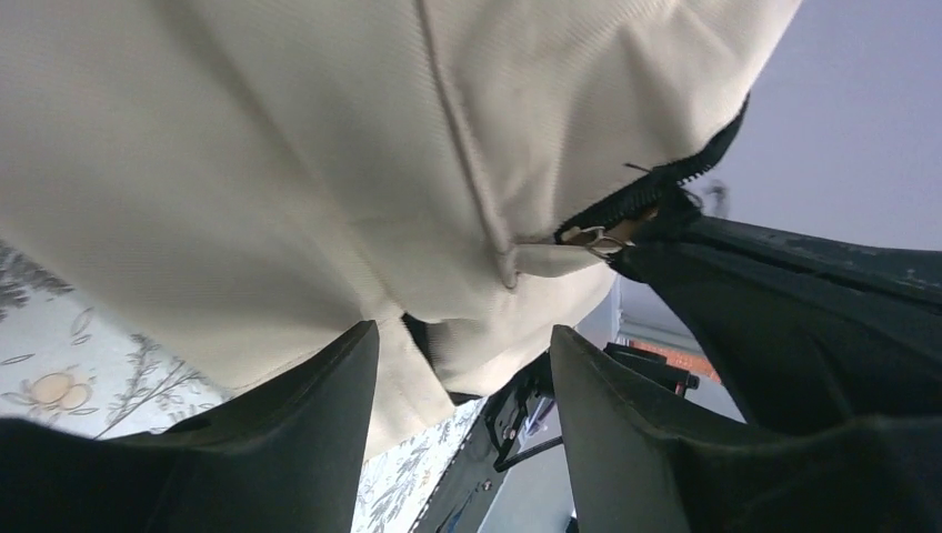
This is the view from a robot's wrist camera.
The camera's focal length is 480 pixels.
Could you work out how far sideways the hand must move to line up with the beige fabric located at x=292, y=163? Left 1.4 inches.
